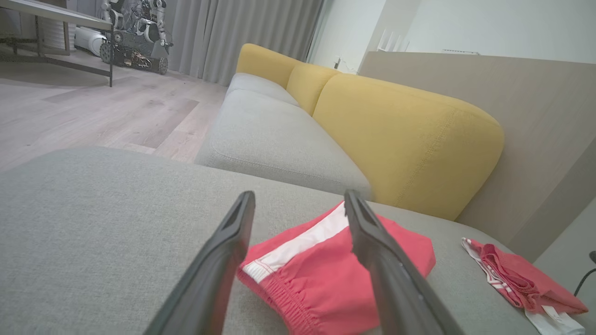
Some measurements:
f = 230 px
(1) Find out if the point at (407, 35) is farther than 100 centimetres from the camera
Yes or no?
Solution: Yes
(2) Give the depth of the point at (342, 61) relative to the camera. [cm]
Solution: 215.3 centimetres.
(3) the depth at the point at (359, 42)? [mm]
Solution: Roughly 1878 millimetres from the viewpoint.
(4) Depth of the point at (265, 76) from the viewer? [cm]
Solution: Depth: 268.2 centimetres.
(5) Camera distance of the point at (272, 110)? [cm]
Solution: Maybe 110.2 centimetres.
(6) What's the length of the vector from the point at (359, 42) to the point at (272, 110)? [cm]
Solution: Looks like 128.7 centimetres.
